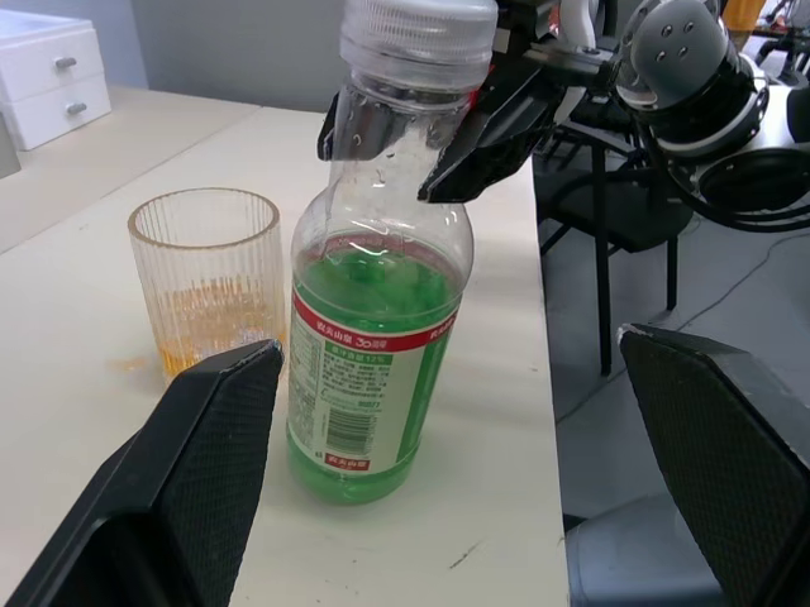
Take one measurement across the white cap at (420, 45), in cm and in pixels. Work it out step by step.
True span ≈ 4.0 cm
Edges: (341, 45), (491, 45)
Span in pixels = 491 − 341 = 150 px
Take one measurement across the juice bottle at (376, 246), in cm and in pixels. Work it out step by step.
True span ≈ 6.2 cm
Edges: (294, 239), (472, 256)
Span in pixels = √((472 − 294)² + (256 − 239)²) = 179 px
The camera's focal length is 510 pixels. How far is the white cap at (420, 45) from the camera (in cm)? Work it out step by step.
Distance = focal length × true span ÷ span in pixels = 510 × 4.0 ÷ 150 = 13.6 cm
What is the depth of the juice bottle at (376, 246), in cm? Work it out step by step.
Distance = focal length × true span ÷ span in pixels = 510 × 6.2 ÷ 179 = 17.7 cm
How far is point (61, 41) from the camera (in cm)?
54.8
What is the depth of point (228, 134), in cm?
61.3
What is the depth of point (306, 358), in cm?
18.7
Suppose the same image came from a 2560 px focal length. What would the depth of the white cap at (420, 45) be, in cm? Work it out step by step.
Distance = focal length × true span ÷ span in pixels = 2560 × 4.0 ÷ 150 = 68.3 cm
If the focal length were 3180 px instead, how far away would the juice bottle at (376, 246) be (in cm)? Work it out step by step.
Distance = focal length × true span ÷ span in pixels = 3180 × 6.2 ÷ 179 = 110.1 cm
